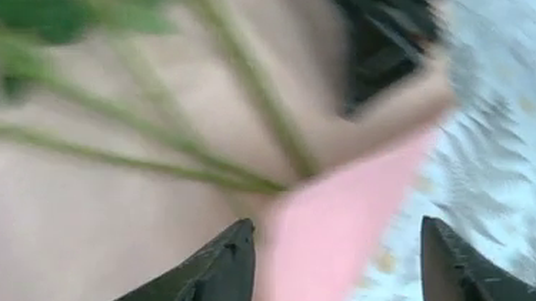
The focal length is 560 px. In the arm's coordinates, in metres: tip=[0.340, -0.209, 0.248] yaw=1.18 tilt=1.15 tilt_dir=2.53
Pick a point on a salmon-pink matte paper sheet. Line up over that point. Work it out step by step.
Salmon-pink matte paper sheet: at (325, 228)
Spot straight below the gripper: (170, 267)
Offset right in the image ≈ 0.112 m
Offset up in the image ≈ 0.031 m
Image right, in the arm's axes = (cos(yaw), sin(yaw)) = (cos(1.18), sin(1.18)) = (0.381, 0.925)
Image up, in the arm's axes = (-sin(yaw), cos(yaw)) = (-0.925, 0.381)
Move = offset right × image right + offset up × image up = 0.112 × (0.381, 0.925) + 0.031 × (-0.925, 0.381) = (0.014, 0.115) m
Target = tip + move = (0.340, -0.209) + (0.014, 0.115) = (0.354, -0.094) m
Length of the move = √(0.014² + 0.115²) = 0.116 m
Already lined up (within 0.02 m)? 0.116 ≥ 0.02, so no
